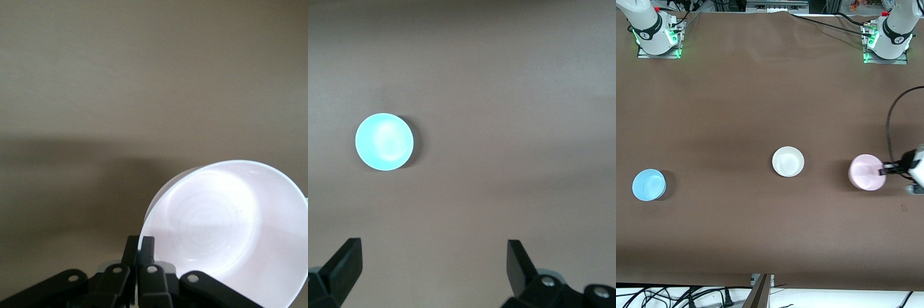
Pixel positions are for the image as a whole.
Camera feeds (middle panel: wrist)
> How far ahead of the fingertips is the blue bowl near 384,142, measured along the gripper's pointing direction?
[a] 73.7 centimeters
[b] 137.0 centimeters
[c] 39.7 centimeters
[c]
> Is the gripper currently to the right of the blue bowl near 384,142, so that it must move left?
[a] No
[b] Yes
[b]
